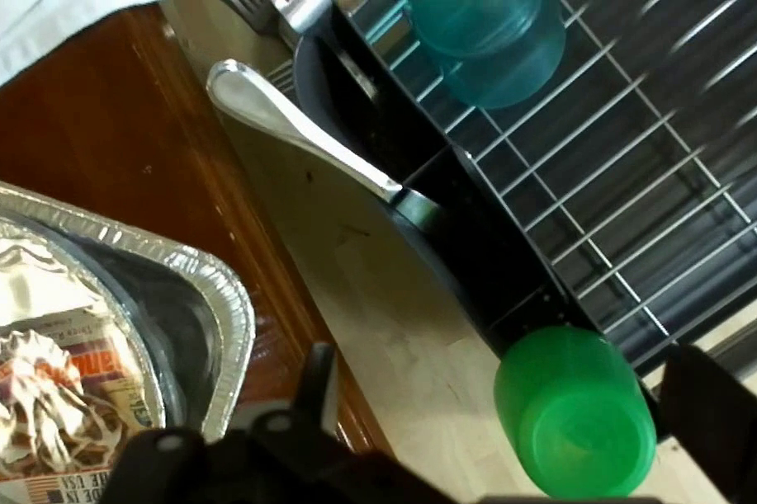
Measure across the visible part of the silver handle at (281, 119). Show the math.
Real size ≈ 11.6 cm
Endpoints: (210, 72), (394, 194)
Size in the image = √((394 − 210)² + (194 − 72)²) = 221 px
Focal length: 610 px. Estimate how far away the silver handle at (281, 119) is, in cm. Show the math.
Distance = focal length × real size ÷ size in the image = 610 × 11.6 ÷ 221 = 32.0 cm
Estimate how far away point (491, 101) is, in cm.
40.8
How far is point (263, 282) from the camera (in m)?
0.371
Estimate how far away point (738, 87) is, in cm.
40.1
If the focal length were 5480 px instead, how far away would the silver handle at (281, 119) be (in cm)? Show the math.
Distance = focal length × real size ÷ size in the image = 5480 × 11.6 ÷ 221 = 287.6 cm
